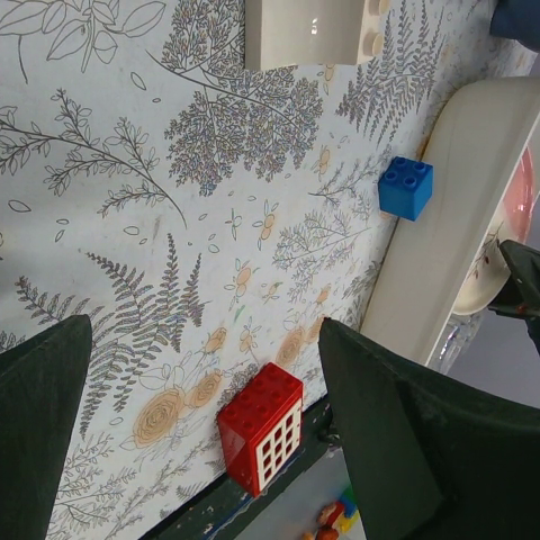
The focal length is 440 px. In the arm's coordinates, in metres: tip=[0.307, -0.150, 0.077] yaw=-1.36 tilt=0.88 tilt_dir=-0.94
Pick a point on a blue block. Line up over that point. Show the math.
Blue block: pixel (406, 182)
Spot straight below the gripper: (99, 266)
Offset right in the picture ≈ 0.272 m
Offset up in the picture ≈ -0.031 m, ignoring height (the point only appears above the landing spot because of the viewpoint)
Picture right, in the arm's axes = (cos(yaw), sin(yaw)) = (cos(-1.36), sin(-1.36)) = (0.209, -0.978)
Picture up, in the arm's axes = (-sin(yaw), cos(yaw)) = (0.978, 0.209)
Move = offset right × picture right + offset up × picture up = 0.272 × (0.209, -0.978) + (-0.031) × (0.978, 0.209) = (0.027, -0.272) m
Target = tip + move = (0.307, -0.150) + (0.027, -0.272) = (0.334, -0.422) m
Length of the move = √(0.027² + (-0.272)²) = 0.273 m
Lined up before the move (within 0.02 m)? 0.273 ≥ 0.02, so no
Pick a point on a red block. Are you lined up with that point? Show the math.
Red block: pixel (259, 424)
Spot straight below the gripper: (99, 266)
Offset right in the picture ≈ 0.092 m
Offset up in the picture ≈ -0.161 m
Picture right, in the arm's axes = (cos(yaw), sin(yaw)) = (cos(-1.36), sin(-1.36)) = (0.209, -0.978)
Picture up, in the arm's axes = (-sin(yaw), cos(yaw)) = (0.978, 0.209)
Move = offset right × picture right + offset up × picture up = 0.092 × (0.209, -0.978) + (-0.161) × (0.978, 0.209) = (-0.138, -0.124) m
Target = tip + move = (0.307, -0.150) + (-0.138, -0.124) = (0.169, -0.274) m
Length of the move = √((-0.138)² + (-0.124)²) = 0.186 m
Lined up (within 0.02 m)? 0.186 ≥ 0.02, so no
